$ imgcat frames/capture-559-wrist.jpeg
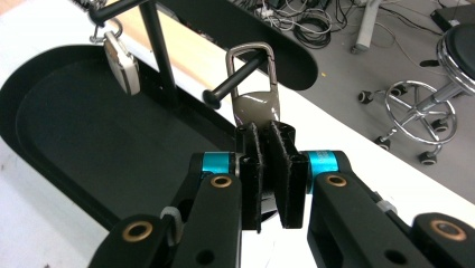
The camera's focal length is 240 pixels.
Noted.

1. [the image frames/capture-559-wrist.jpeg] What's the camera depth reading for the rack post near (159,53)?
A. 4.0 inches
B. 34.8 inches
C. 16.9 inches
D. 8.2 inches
D.
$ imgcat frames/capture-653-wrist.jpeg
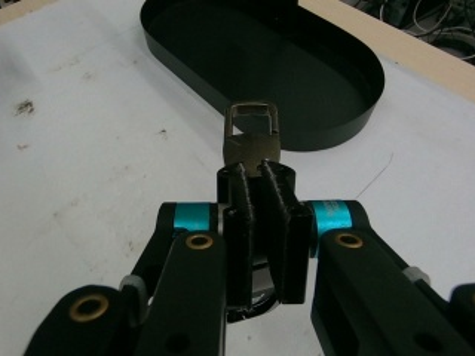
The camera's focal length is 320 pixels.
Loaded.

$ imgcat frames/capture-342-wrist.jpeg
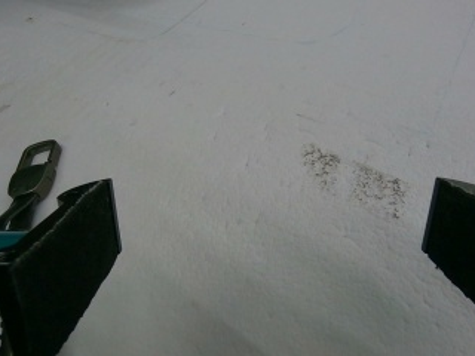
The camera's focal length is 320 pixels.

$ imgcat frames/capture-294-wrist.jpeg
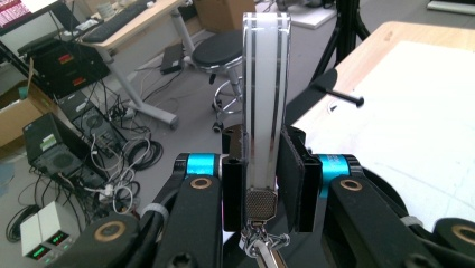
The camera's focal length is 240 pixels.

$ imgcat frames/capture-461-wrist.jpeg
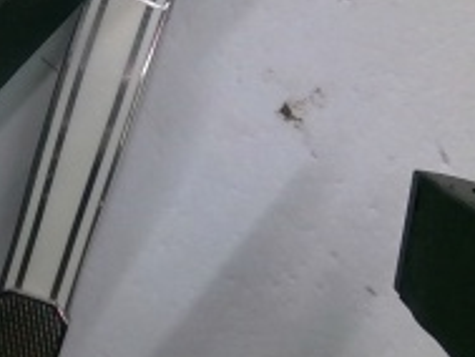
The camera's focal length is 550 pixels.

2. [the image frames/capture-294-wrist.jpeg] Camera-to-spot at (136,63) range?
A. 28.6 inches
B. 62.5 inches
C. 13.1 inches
B.
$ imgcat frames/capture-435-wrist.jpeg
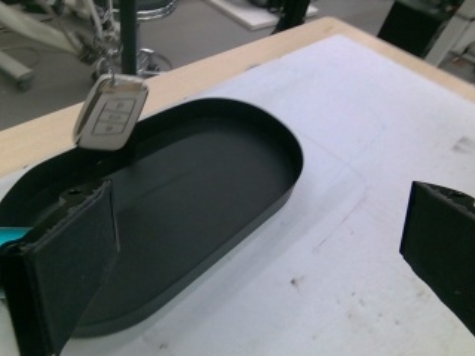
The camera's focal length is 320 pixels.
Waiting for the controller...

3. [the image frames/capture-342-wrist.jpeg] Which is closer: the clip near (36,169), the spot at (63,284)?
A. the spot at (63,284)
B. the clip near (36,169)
A.
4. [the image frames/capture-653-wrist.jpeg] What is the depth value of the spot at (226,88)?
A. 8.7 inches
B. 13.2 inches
B.
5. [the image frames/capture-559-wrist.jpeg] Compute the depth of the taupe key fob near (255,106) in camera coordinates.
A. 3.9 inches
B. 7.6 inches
A.
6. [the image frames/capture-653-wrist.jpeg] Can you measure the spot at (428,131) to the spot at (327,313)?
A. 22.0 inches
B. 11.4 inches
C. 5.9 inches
B.
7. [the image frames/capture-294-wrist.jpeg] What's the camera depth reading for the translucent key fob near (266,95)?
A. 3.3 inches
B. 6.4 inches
A.
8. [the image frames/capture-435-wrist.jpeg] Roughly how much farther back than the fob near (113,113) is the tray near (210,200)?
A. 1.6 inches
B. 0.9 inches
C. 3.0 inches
C.
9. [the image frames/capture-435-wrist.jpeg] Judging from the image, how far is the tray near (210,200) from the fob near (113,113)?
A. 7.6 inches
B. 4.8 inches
B.
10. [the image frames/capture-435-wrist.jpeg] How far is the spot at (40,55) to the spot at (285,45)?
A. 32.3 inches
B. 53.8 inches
B.
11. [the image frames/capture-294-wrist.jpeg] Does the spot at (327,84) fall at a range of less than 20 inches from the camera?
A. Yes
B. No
A.
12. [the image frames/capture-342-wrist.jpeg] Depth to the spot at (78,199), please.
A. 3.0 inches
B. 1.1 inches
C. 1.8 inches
A.
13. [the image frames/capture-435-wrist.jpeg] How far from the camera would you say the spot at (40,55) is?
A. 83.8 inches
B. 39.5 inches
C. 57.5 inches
C.
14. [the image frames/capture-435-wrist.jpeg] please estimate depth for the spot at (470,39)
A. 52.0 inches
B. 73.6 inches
B.
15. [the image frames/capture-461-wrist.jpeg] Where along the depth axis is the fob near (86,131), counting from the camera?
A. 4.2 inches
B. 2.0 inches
A.
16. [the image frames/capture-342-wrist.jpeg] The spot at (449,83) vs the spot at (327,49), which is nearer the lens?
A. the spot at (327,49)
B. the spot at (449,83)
B.
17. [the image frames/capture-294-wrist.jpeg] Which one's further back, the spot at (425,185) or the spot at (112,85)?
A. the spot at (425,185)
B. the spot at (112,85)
B.
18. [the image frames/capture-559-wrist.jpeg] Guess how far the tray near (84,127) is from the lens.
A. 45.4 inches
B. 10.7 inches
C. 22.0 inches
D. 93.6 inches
B.
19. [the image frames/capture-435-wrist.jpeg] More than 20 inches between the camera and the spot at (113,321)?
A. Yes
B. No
B.
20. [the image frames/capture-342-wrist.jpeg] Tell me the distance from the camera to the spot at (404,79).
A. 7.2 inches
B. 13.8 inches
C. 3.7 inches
A.
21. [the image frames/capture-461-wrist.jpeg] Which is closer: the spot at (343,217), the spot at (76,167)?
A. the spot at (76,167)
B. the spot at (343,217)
A.
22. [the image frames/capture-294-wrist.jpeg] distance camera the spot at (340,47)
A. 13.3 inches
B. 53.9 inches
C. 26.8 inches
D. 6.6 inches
B.
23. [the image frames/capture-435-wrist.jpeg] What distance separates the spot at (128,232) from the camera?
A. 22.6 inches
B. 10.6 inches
B.
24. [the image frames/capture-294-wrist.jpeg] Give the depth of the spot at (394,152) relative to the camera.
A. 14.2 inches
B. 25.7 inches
A.
